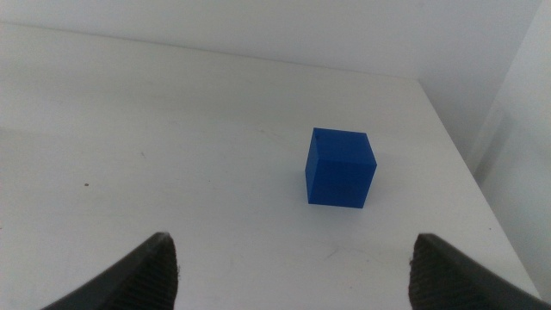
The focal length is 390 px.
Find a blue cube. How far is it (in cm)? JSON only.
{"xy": [341, 164], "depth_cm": 32.9}
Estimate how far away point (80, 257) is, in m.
0.281
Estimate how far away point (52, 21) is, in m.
0.598
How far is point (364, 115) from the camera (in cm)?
51.6
